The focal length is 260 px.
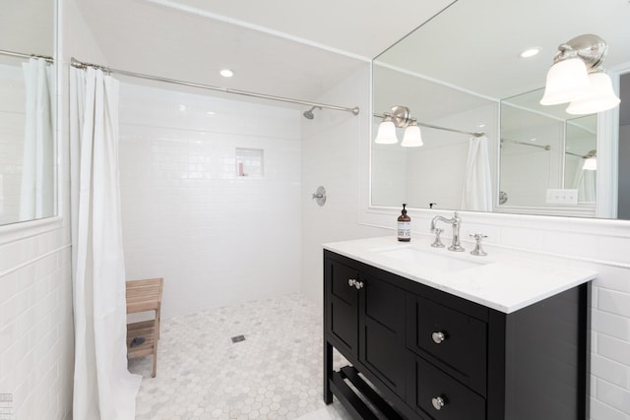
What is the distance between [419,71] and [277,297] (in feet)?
9.01

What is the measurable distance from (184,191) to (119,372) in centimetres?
164

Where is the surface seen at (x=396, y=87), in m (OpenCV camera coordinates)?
(0.62, -0.95, 1.97)

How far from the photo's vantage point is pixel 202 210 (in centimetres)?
279

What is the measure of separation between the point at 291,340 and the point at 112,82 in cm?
227

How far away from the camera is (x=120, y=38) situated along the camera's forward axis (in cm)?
179

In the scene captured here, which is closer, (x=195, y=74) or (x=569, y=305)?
(x=569, y=305)

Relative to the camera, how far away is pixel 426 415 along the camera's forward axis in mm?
954

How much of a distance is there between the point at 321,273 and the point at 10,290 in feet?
7.43

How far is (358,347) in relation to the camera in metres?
1.30

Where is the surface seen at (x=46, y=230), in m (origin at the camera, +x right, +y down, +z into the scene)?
(-1.22, 0.09, 1.16)

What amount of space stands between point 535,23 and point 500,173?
70 centimetres

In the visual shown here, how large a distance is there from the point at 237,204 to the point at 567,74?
275 centimetres

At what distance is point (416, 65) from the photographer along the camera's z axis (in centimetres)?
182

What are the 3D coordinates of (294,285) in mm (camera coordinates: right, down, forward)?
(-260, 978, 3305)

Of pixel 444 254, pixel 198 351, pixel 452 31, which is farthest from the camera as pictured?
pixel 198 351

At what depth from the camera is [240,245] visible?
3000mm

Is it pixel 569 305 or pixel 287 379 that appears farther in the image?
pixel 287 379

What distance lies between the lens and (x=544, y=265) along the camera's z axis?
108 cm

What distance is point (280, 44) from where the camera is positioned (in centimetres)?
186

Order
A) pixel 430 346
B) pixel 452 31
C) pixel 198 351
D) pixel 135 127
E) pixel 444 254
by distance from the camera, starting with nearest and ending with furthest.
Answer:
pixel 430 346 < pixel 444 254 < pixel 452 31 < pixel 198 351 < pixel 135 127

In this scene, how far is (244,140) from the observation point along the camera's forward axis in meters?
2.94

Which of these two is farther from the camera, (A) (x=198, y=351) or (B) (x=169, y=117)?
(B) (x=169, y=117)
